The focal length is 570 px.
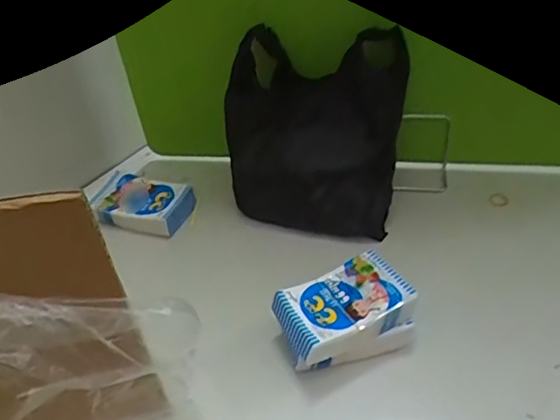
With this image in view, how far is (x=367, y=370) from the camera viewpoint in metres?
0.487

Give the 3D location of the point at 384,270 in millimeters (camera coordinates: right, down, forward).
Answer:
(94, 54, 509)

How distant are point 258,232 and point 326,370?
18.8cm

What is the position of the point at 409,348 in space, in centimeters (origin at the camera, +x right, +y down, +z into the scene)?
(11.4, 12.2, 49.8)

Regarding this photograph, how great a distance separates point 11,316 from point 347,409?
11.28 inches

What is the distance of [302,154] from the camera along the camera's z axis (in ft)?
1.980

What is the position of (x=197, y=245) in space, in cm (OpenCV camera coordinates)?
(-9.3, 4.0, 63.5)

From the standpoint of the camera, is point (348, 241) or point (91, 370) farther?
point (348, 241)

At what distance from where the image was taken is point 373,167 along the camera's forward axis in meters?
0.601

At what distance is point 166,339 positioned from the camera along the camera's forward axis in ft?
1.170

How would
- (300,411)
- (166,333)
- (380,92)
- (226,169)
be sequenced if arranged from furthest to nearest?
(226,169) → (380,92) → (300,411) → (166,333)

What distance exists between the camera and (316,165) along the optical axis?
0.598 metres

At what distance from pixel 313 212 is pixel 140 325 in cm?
29.8

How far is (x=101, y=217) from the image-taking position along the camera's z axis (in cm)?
65.2

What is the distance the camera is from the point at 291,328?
1.571 ft

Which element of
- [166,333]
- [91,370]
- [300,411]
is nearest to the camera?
[91,370]

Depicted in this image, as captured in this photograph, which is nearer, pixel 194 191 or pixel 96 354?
pixel 96 354

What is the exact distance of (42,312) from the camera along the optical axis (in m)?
0.287

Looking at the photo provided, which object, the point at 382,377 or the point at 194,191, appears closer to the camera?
the point at 382,377

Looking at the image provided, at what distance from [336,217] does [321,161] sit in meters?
0.062

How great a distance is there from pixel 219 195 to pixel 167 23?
0.207 meters

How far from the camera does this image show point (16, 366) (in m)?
0.271

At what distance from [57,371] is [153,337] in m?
0.071
